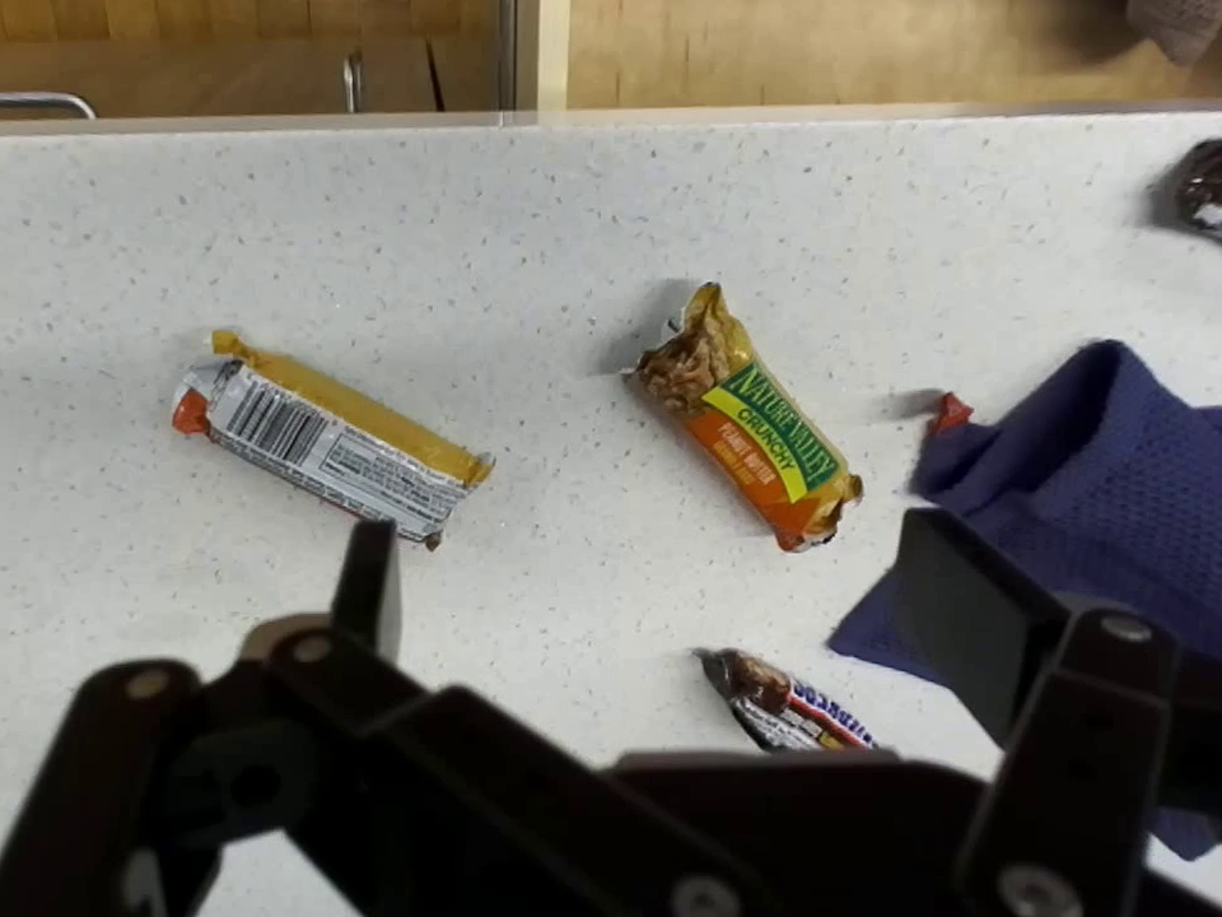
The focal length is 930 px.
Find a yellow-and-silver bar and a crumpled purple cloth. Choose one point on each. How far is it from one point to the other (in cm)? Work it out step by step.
Yellow-and-silver bar: at (340, 440), depth ≈ 35.4 cm
Crumpled purple cloth: at (1116, 497), depth ≈ 37.0 cm
Difference in the image plane ≈ 30.7 cm
Depth difference = 37.0 - 35.4 = 1.6 cm
Total distance = √(difference in the image plane² + depth difference²) = √(30.7² + 1.6²) = 30.7 cm
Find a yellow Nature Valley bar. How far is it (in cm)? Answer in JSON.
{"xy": [752, 428], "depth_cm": 36.1}
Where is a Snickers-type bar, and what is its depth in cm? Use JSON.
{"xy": [786, 706], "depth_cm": 43.4}
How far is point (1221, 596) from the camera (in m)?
0.398
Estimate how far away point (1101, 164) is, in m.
0.348
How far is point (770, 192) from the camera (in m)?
0.346
